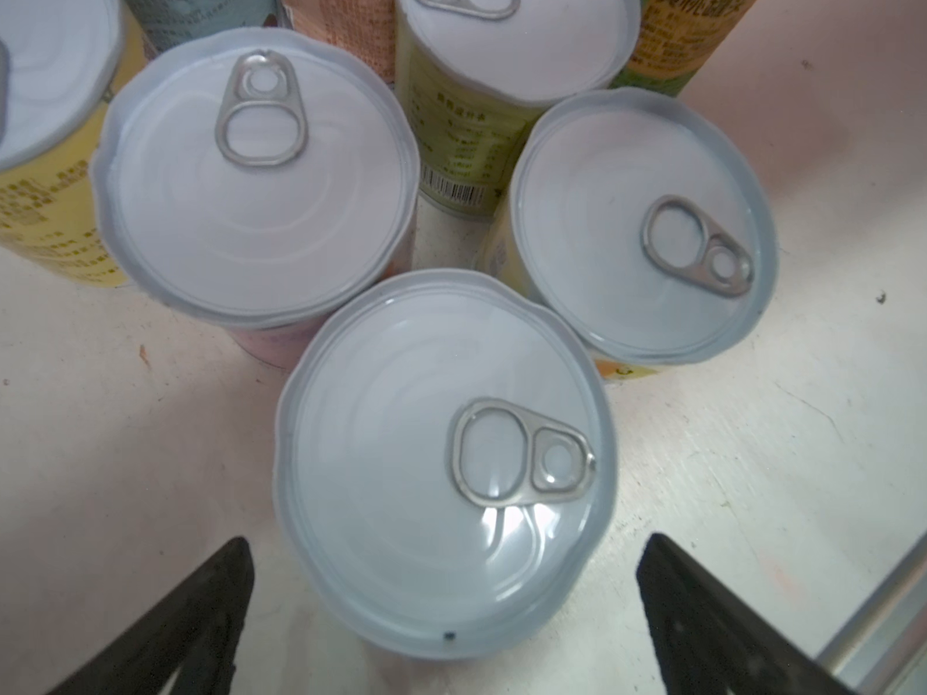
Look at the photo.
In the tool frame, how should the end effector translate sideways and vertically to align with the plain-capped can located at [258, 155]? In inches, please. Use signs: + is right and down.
(-1.7, -3.2)
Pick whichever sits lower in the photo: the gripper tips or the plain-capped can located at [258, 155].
the gripper tips
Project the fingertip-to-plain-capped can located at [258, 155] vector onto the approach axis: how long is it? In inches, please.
1.7
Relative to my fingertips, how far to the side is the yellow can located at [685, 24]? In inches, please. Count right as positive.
+3.6
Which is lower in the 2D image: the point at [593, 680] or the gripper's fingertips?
the point at [593, 680]
